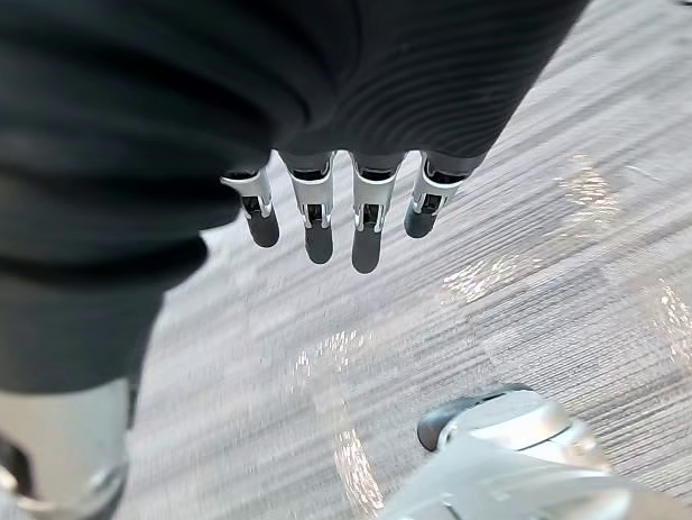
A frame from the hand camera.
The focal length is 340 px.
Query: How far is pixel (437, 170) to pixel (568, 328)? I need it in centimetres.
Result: Looks like 49.1 cm.
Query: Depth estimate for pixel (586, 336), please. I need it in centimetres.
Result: Roughly 48.5 cm.
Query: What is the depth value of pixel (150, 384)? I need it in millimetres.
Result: Somewhere near 710 mm.
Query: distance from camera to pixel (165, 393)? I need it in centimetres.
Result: 69.1 cm, roughly.
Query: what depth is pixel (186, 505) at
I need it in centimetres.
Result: It's roughly 61.4 cm from the lens.
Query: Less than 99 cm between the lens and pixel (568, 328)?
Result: yes
